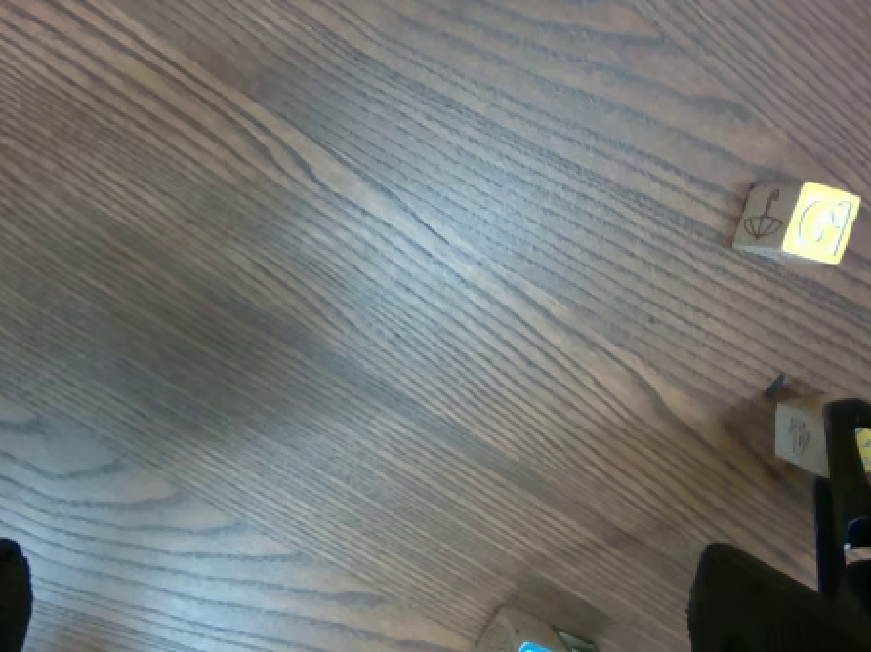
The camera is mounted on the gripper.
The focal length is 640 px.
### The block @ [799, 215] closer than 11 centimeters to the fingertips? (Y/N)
N.

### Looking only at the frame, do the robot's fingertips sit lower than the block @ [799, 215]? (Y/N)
Y.

